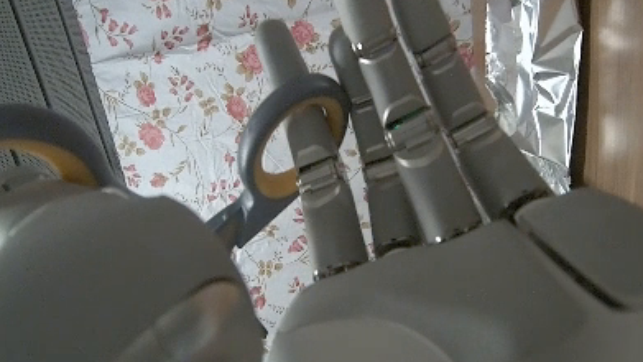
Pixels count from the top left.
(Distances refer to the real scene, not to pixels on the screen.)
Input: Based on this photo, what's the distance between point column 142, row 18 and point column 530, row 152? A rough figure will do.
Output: 82 centimeters
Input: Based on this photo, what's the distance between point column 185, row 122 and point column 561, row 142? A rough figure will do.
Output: 76 centimeters
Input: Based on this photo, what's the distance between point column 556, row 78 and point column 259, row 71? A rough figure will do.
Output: 61 centimeters
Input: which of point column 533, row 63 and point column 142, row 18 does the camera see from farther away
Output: point column 142, row 18
